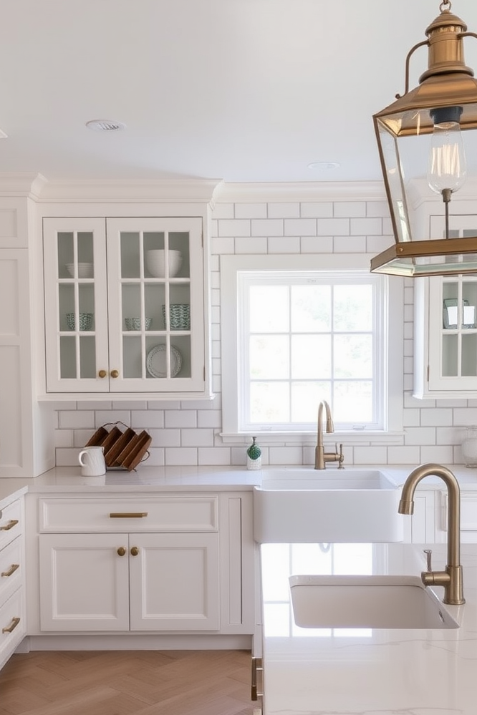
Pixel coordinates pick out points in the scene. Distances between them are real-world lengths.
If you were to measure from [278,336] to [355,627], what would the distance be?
277cm

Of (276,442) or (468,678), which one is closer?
(468,678)

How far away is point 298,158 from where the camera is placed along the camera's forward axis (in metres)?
3.92

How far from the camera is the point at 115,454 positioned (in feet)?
14.4

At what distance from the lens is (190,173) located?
13.6 ft

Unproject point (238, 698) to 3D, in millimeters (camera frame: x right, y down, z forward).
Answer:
(-2, 1493, 3414)

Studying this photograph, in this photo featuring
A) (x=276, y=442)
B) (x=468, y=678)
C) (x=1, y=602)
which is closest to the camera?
(x=468, y=678)

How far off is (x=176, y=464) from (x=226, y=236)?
1.33 metres

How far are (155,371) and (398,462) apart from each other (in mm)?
1486

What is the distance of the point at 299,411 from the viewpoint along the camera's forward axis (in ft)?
15.4

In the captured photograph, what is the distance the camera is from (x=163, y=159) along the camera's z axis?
3.85 metres

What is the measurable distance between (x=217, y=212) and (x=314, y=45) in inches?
81.9

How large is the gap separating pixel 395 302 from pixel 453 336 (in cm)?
45

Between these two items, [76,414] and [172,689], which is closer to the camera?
[172,689]

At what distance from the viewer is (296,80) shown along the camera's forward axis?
284cm

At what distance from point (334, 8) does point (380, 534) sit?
244 cm

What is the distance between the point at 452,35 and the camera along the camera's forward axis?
4.64ft

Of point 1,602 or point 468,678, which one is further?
point 1,602

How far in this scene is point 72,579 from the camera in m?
3.99

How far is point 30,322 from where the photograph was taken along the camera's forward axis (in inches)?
164

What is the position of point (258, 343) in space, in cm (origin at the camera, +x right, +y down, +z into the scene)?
(12, -8, 470)

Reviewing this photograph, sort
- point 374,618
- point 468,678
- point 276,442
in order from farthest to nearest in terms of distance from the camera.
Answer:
point 276,442 → point 374,618 → point 468,678

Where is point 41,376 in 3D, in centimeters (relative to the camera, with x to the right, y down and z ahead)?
(-105, 10, 425)
